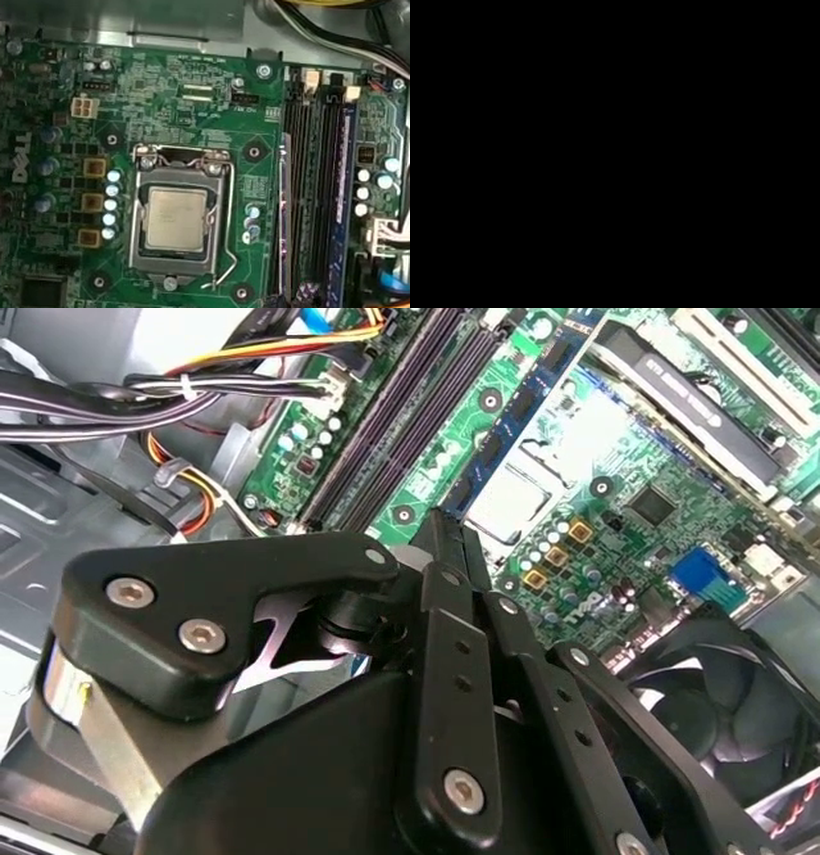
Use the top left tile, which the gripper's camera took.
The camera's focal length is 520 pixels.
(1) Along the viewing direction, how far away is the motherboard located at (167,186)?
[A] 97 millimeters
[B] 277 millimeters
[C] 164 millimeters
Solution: B
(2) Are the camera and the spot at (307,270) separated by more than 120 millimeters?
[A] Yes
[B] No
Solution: A
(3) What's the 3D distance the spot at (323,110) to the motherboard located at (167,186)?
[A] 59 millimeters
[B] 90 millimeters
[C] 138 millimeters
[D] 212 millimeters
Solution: B
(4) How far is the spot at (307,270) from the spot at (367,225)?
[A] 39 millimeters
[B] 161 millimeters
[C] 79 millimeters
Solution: A
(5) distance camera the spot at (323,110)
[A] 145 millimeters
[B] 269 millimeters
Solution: B
